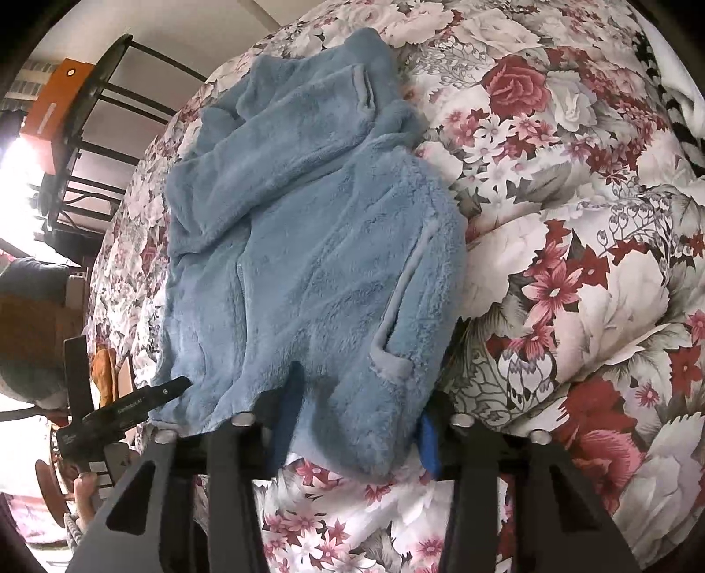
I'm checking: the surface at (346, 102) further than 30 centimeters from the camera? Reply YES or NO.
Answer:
NO.
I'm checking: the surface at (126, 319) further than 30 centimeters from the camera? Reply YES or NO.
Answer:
YES.
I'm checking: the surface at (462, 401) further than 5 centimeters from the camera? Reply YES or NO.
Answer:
YES.
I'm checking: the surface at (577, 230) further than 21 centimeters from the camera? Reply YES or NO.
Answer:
NO.
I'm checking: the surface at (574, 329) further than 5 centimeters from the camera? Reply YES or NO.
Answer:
YES.
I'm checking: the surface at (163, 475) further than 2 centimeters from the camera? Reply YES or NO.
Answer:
YES.
